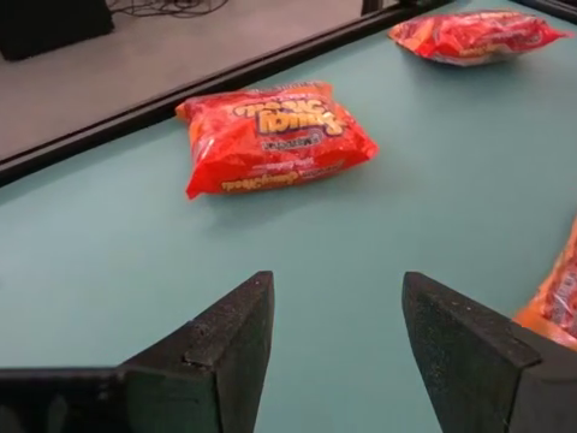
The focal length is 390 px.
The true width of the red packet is 13.8 cm.
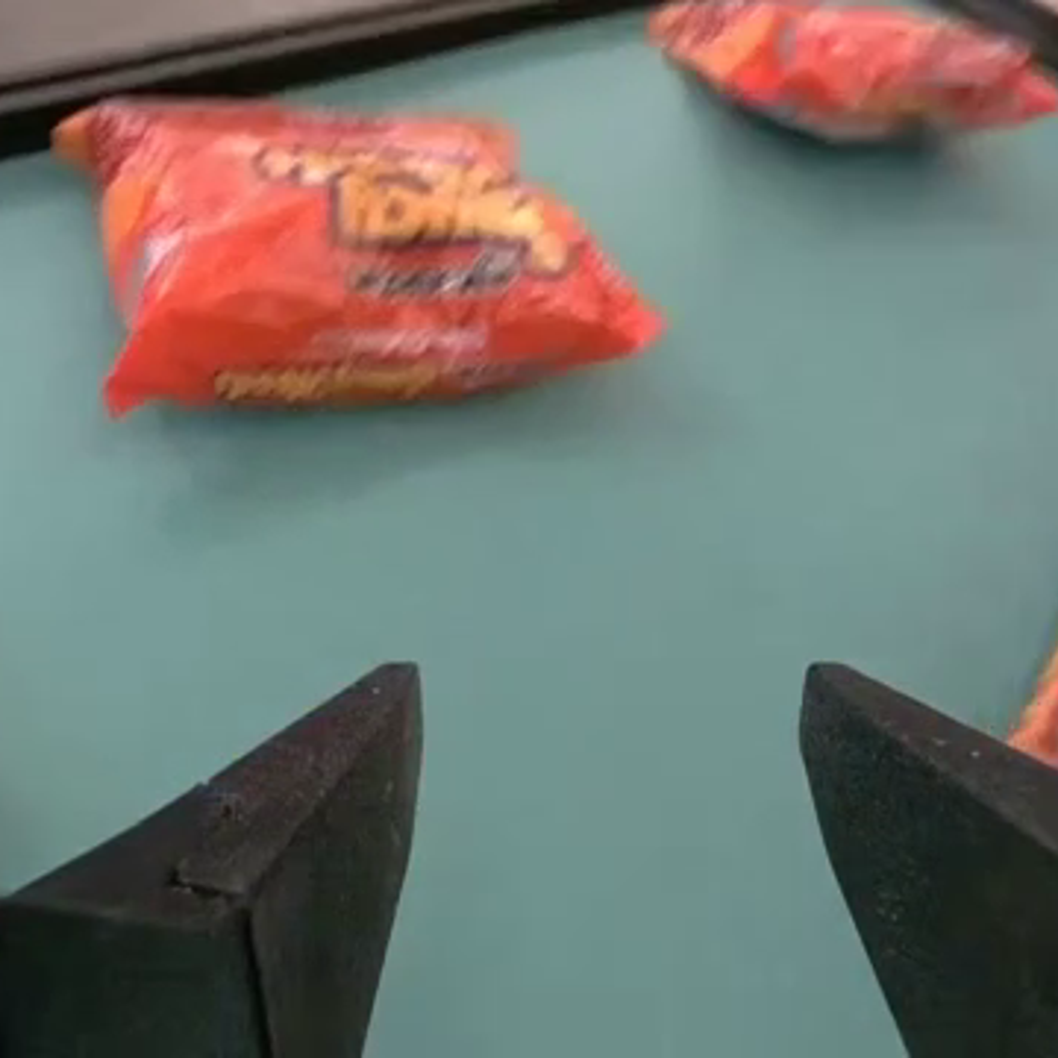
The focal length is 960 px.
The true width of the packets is 13.7 cm.
